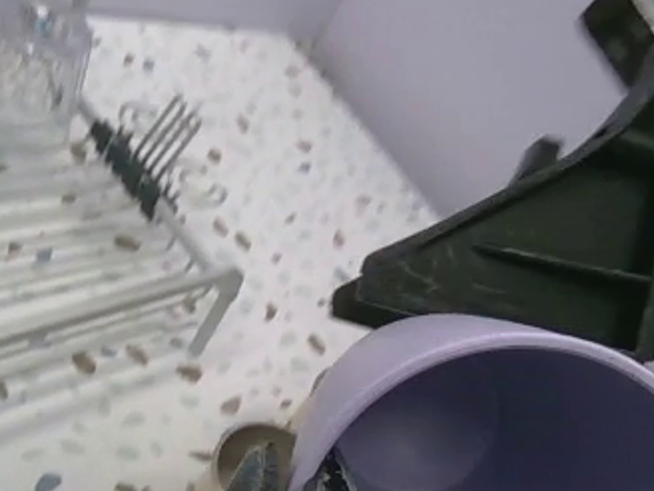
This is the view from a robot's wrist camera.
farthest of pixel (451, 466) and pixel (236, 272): Pixel (236, 272)
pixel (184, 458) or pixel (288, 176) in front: Pixel (184, 458)
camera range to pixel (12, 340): 41.3 cm
